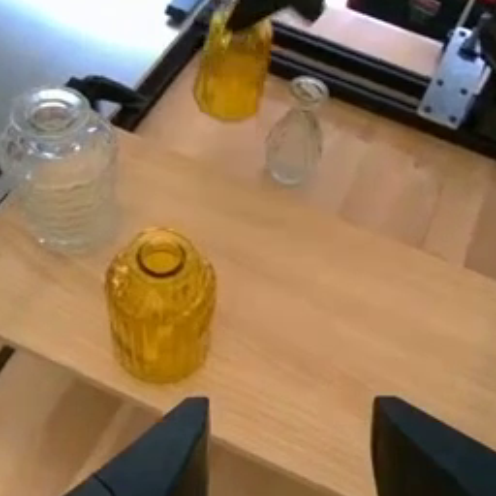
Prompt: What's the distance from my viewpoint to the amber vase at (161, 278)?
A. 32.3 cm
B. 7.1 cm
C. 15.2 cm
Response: A

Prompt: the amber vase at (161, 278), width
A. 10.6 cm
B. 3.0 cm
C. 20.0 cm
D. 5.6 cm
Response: D

